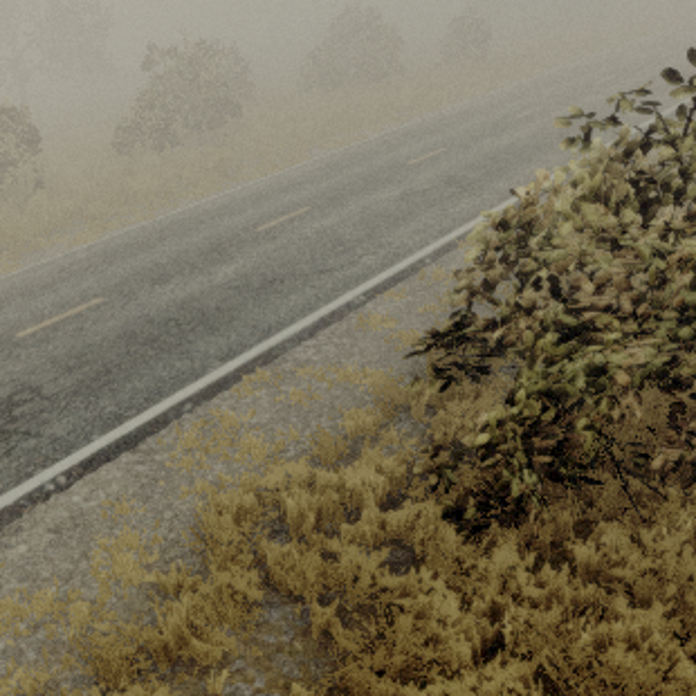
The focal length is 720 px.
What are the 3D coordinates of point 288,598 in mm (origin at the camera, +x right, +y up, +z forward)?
(-479, -2042, 5641)

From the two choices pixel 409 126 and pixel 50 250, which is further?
pixel 409 126

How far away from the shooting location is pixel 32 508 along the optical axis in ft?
22.1

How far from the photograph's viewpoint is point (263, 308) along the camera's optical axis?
36.5 feet

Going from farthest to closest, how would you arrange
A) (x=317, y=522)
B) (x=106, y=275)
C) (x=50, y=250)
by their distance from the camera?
(x=50, y=250) > (x=106, y=275) > (x=317, y=522)

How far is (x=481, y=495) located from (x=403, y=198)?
34.7 ft

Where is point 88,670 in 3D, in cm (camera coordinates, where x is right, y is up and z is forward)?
(-178, -223, 448)

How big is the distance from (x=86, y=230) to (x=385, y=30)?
25.1 m

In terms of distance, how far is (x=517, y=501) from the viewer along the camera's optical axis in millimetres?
5647

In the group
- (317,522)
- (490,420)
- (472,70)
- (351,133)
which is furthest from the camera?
(472,70)

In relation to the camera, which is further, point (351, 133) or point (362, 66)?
point (362, 66)

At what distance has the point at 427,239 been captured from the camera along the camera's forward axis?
545 inches

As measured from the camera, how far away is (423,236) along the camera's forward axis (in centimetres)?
1396

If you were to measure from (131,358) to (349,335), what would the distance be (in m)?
3.07

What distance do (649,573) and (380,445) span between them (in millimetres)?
2720

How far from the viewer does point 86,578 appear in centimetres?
583

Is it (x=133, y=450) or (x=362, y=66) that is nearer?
(x=133, y=450)

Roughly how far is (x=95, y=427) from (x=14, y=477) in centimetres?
119

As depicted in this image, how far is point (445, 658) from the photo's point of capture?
191 inches

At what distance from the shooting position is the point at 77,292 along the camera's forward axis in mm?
12288

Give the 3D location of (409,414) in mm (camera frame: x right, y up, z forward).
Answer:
(641, -787, 8362)
